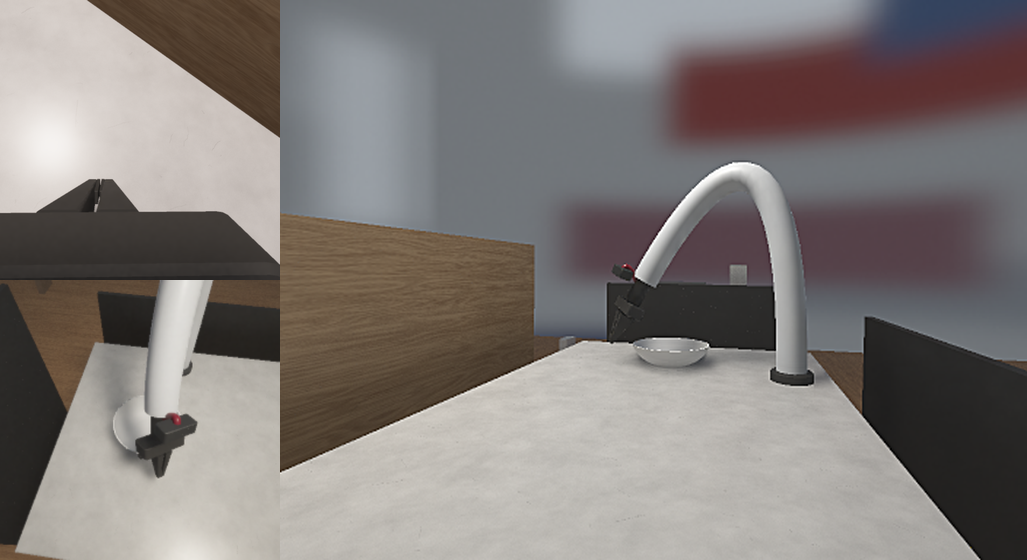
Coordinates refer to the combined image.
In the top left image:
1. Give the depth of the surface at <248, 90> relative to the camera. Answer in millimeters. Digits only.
479
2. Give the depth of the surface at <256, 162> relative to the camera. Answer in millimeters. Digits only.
268
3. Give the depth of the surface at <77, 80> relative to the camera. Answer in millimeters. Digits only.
232
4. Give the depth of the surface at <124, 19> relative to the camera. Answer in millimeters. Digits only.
493
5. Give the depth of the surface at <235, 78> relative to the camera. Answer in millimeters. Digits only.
472
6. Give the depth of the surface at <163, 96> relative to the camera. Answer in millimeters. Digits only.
258
